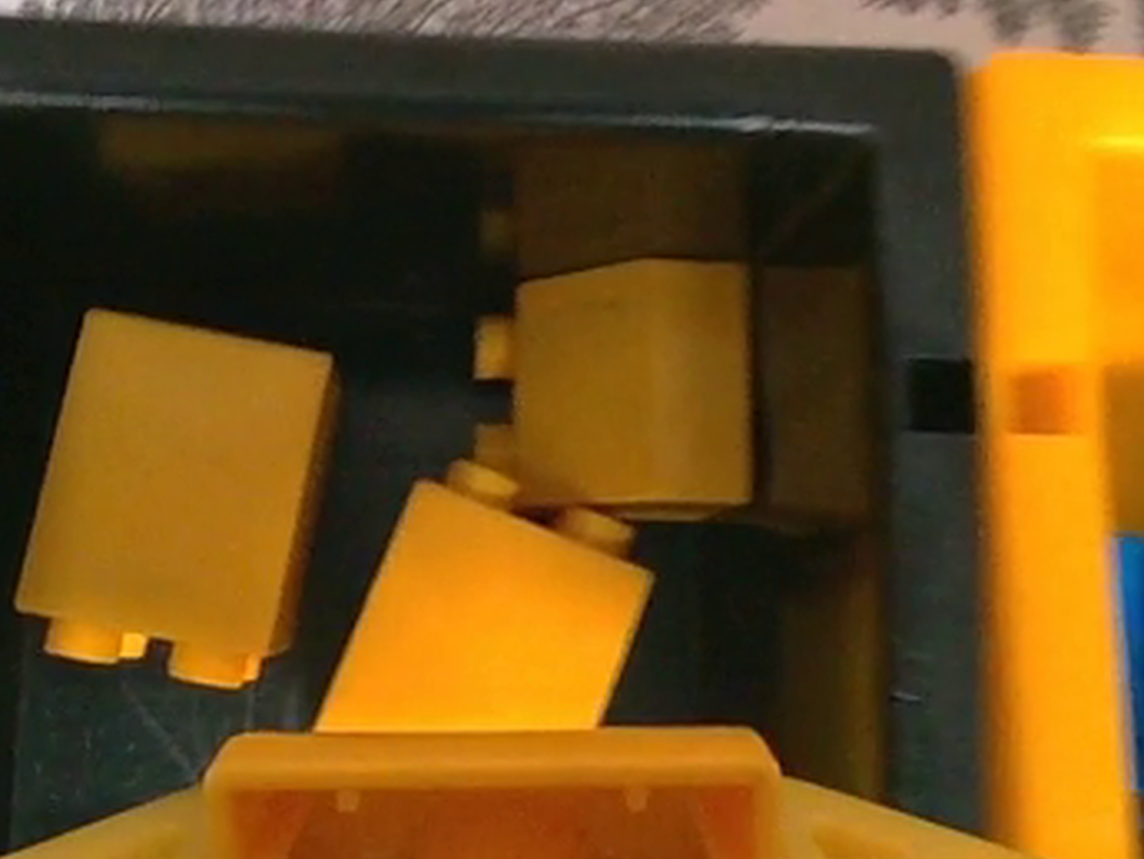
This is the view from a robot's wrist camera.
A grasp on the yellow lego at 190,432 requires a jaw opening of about 3.3 centimeters.
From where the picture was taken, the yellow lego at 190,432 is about 16.0 centimeters away.
